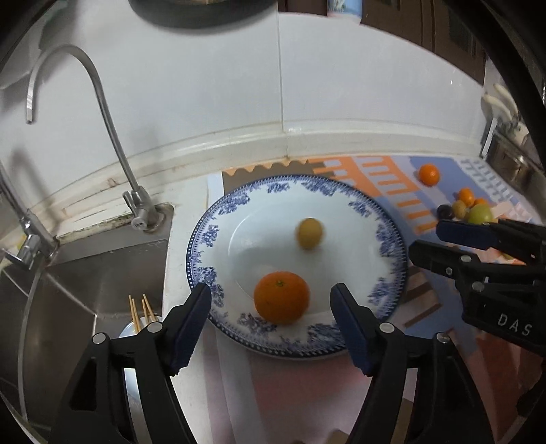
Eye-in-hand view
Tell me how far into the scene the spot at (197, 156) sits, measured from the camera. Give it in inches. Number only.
11.7
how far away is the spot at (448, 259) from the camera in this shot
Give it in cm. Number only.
8.8
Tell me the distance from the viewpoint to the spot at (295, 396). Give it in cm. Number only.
11.5
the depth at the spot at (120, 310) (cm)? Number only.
18.0
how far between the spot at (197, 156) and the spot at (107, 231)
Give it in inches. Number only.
7.6
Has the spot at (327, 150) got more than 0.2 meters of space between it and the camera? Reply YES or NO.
YES.
